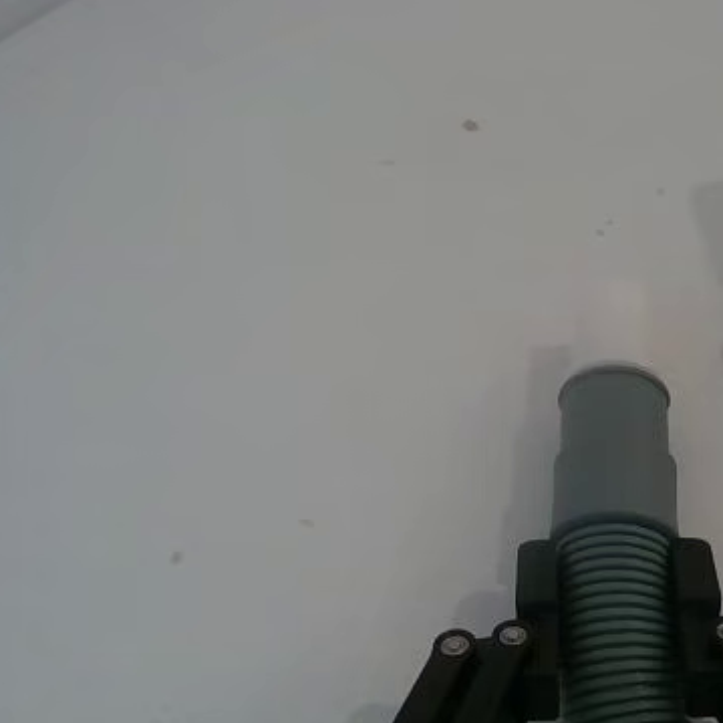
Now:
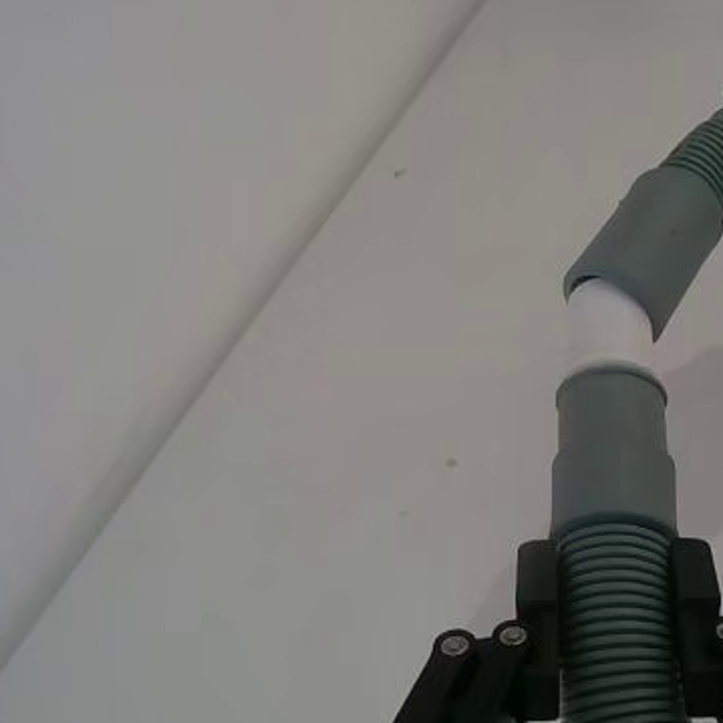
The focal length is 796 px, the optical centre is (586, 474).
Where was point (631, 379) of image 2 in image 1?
moved
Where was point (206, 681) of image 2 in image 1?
[79, 237]
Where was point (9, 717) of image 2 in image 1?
out of view
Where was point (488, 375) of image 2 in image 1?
[583, 33]
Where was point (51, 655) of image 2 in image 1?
out of view
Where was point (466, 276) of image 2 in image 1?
out of view
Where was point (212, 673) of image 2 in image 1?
[92, 231]
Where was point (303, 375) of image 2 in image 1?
out of view
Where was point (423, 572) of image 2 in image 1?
[426, 216]
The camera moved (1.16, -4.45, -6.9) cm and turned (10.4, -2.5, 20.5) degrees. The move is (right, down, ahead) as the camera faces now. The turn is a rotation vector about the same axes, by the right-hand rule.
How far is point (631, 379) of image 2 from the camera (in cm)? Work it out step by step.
Match in image 1: it moved, so can't triangulate
Depth by eye: about 16.3 cm
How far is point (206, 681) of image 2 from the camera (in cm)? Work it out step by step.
Match in image 1: (79, 237)
Lens distortion: small
Without the rotation = (79, 237) rotated by (-10.4, 2.5, -20.5) degrees = (110, 565)
Shift in y = 565 - 681 = -116 px
Pixels from centre = 565 - 474 = 91 px
Depth = (focal length * move down - pixels from centre * move ahead) / shift = (796 * (-4.45) - 91 * (-6.9)) / (-116) = (-3542.2 - (-627.9)) / (-116) = -2914.3 / (-116) = 25.1 cm
